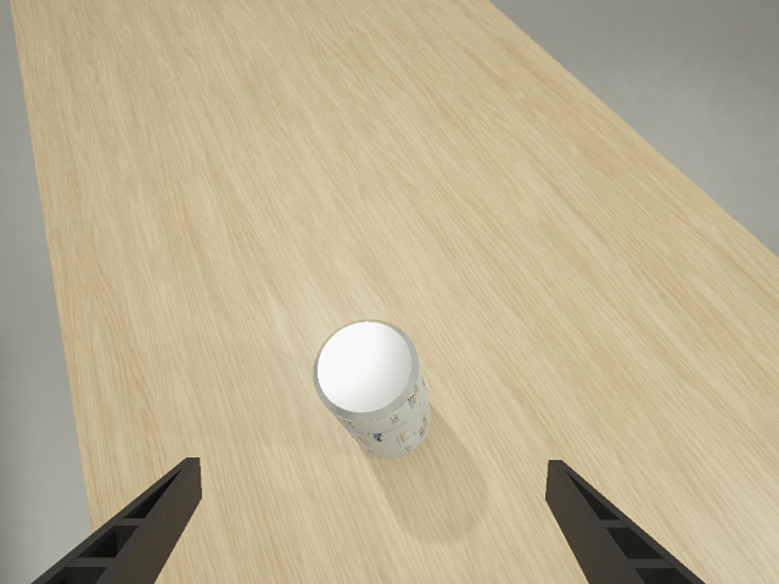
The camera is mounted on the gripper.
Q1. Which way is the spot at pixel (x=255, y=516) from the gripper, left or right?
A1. Pretty sure it's left.

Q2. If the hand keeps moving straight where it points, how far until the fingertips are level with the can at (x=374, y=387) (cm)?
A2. About 15.2 centimeters, forward only.

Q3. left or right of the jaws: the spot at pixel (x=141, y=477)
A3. Easy: left.

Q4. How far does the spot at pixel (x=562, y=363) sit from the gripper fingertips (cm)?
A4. 30.9 centimeters.

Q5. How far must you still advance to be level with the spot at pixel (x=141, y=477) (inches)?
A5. 10.0 inches in the pointing direction.

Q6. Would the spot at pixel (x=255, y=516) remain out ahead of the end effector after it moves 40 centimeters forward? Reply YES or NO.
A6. NO.

